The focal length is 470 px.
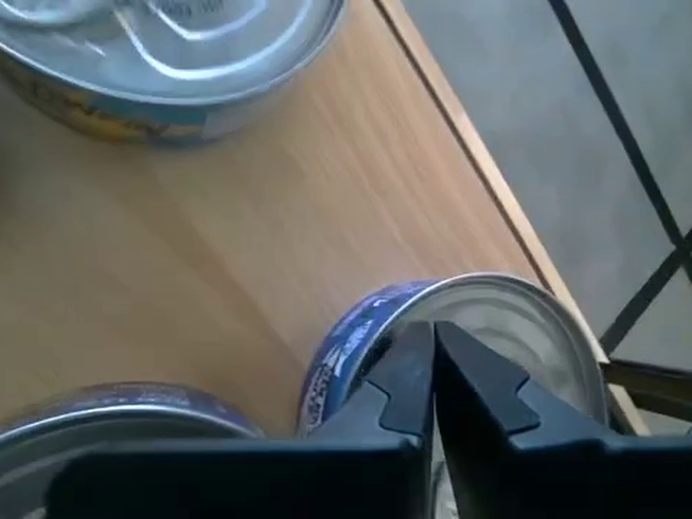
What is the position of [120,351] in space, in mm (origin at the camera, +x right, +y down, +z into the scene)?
(-68, 28, 151)

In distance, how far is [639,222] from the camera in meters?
1.397

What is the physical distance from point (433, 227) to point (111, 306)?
11.7 cm

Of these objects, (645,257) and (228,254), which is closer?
(228,254)

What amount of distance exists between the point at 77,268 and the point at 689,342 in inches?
72.88

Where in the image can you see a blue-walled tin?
(500,332)

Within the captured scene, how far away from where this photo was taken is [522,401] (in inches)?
2.57

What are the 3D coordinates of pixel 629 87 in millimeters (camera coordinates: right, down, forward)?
(921, -561, 1432)

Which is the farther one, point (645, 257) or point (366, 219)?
point (645, 257)

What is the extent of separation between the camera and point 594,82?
1381 mm

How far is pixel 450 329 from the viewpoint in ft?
0.317

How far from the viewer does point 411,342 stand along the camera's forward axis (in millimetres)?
90

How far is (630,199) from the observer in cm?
138.8

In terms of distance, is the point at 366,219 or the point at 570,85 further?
the point at 570,85

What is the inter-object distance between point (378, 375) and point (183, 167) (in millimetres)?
114

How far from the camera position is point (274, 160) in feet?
0.560

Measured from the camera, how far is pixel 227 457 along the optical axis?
3.6cm

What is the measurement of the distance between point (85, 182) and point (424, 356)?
12.1 centimetres
